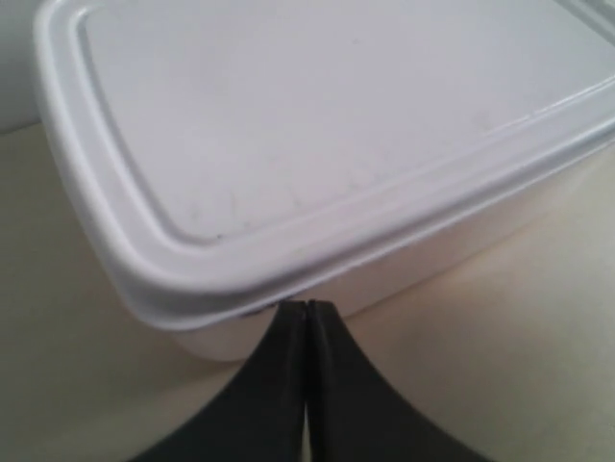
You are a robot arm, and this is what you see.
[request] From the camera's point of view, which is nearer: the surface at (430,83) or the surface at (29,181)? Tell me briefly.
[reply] The surface at (430,83), I think.
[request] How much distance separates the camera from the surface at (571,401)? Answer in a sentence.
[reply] I'd estimate 15.8 centimeters.
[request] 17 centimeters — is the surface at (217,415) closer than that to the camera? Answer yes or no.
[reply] Yes.
